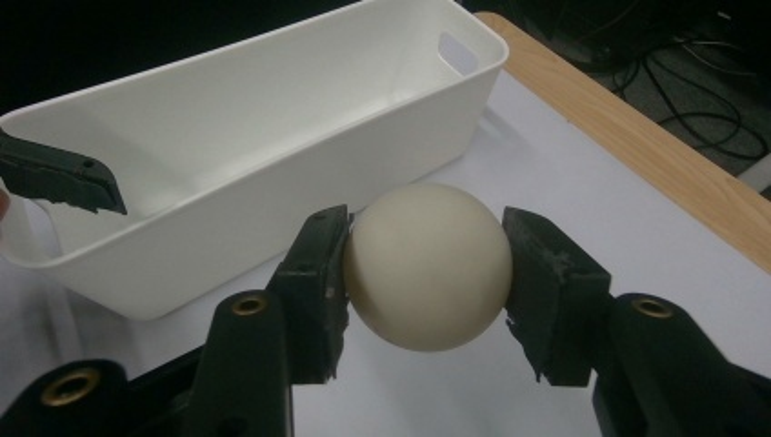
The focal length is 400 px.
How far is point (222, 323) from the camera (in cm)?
6.3
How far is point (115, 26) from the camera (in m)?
1.009
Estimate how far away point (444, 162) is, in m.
0.304
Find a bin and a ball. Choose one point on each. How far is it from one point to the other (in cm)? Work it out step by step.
Bin: pixel (237, 117), depth ≈ 27.0 cm
Ball: pixel (428, 266), depth ≈ 7.8 cm
Offset across the image ≈ 13.5 cm
Depth offset = 27.0 − 7.8 = 19.2 cm
Distance = √(offset across the image² + depth offset²) = √(13.5² + 19.2²) = 23.5 cm
